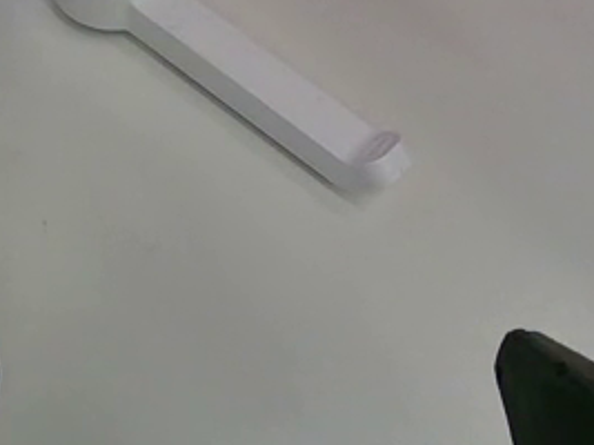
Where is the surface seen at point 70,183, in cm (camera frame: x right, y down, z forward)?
(-10.8, -1.8, 41.1)

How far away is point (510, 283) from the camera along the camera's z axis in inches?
16.61

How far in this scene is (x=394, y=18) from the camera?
1.592 ft

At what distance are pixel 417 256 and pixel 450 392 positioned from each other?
0.067 m

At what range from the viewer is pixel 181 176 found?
42.1 cm

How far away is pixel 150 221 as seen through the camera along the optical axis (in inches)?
16.07

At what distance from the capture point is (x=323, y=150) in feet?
1.371

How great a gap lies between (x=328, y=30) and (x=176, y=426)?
230 millimetres

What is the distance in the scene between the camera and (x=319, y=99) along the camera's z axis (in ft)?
1.414

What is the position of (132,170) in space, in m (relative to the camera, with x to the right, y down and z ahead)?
(-0.080, -0.025, 0.419)

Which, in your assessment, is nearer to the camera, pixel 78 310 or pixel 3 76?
pixel 78 310

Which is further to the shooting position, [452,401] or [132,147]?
[132,147]

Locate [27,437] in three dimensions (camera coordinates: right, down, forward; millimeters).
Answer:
(-112, 90, 355)

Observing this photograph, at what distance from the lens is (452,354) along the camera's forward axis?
40.1cm

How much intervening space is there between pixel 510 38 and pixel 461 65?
37 millimetres

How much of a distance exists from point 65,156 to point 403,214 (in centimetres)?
16.7

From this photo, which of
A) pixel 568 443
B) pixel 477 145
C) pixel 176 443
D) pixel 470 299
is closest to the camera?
pixel 568 443

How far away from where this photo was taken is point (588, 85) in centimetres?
48.4

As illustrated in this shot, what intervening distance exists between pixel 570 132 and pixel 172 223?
0.218 meters

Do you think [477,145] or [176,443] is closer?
[176,443]

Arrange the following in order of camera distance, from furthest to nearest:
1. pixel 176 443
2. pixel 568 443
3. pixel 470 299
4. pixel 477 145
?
pixel 477 145 > pixel 470 299 > pixel 176 443 > pixel 568 443

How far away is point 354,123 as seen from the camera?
1.400 feet

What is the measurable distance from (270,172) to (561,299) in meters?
0.154
